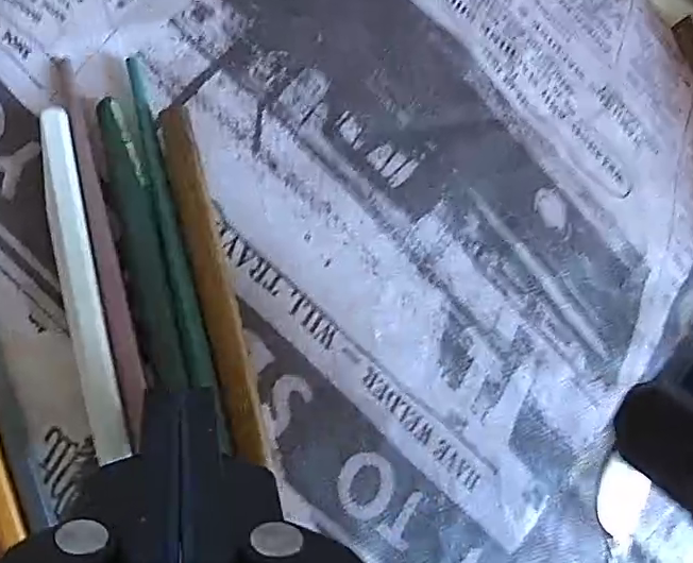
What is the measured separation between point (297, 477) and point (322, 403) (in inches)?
0.71

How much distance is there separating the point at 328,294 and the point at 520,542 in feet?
0.291

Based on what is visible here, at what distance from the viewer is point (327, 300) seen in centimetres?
15.4

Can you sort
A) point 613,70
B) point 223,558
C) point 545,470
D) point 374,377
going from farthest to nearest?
1. point 613,70
2. point 545,470
3. point 374,377
4. point 223,558

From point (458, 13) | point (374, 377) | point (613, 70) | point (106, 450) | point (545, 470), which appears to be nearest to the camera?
point (106, 450)

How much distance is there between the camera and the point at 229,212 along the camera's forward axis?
5.78 inches

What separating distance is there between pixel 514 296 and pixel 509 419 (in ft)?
0.113

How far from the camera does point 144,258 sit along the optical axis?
133mm

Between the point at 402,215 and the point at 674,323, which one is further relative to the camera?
the point at 674,323

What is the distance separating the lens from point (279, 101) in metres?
0.161

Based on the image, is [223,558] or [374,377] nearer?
[223,558]

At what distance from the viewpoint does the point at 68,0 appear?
142 millimetres

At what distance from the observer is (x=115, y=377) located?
124 millimetres

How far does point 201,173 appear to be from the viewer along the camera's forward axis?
14.1cm

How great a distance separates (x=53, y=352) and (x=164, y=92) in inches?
2.65

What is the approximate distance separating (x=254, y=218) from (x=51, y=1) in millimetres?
75

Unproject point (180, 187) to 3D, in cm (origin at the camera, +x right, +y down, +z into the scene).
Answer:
(-3.6, -2.1, 13.9)

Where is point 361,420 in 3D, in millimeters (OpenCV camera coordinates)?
(4, 32, 152)

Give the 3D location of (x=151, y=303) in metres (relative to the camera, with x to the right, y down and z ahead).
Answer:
(-0.040, 0.005, 0.132)

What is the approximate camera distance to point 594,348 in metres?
0.196

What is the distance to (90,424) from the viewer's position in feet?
0.396

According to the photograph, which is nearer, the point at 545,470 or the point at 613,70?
the point at 545,470
